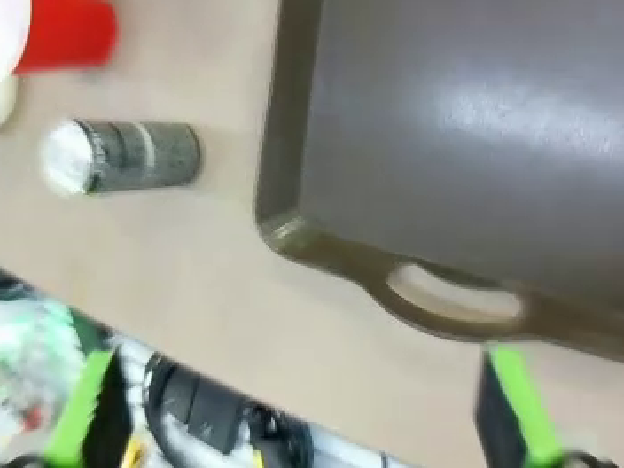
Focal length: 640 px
Tell me how far into the scene the can located at (x=123, y=156) sits, measured from the camera. No need to be exact.
=> The camera is 42 cm from the can located at (x=123, y=156).
What's the distance to the spot at (x=197, y=183) from the camera position? No need to be exact.
=> The depth is 50 cm.
what is distance of the spot at (x=550, y=78) to the camera
No need to be exact.
=> About 34 cm from the camera.
